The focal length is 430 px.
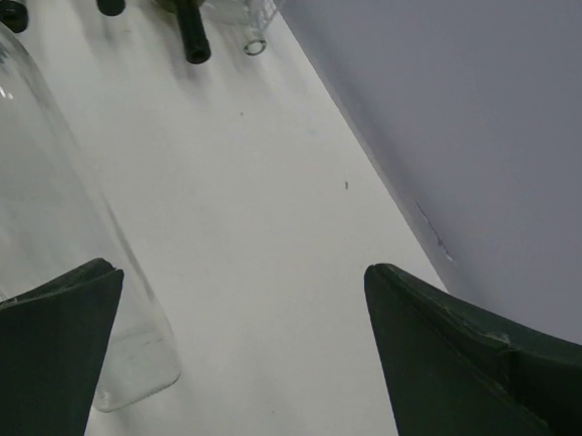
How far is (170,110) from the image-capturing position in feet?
1.543

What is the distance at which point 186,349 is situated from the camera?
370mm

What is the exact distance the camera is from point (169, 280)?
0.388 metres

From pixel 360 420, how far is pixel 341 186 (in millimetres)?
278

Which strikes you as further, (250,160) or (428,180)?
(428,180)

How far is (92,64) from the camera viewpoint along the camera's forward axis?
1.438 ft

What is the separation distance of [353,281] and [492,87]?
0.278 meters

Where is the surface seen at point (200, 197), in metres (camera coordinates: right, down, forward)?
(-0.095, -0.021, 0.444)

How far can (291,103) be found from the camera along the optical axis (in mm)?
587

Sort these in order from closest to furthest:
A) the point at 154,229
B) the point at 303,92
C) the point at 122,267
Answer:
the point at 122,267 → the point at 154,229 → the point at 303,92

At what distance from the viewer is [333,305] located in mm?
483

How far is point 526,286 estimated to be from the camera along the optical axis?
571mm

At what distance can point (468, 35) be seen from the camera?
1.737ft

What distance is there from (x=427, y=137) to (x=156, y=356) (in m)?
0.450

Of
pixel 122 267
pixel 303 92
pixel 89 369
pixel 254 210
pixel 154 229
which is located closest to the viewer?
pixel 89 369

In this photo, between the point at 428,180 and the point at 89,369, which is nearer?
the point at 89,369

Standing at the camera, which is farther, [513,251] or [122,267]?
[513,251]

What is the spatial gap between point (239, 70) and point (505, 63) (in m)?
0.313

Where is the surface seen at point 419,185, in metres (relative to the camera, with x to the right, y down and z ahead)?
(0.182, -0.046, 0.637)

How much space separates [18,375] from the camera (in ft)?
0.253

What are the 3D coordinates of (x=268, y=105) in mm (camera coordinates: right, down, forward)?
(-30, -146, 561)

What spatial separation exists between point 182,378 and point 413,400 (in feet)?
0.940

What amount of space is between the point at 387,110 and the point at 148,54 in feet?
1.117
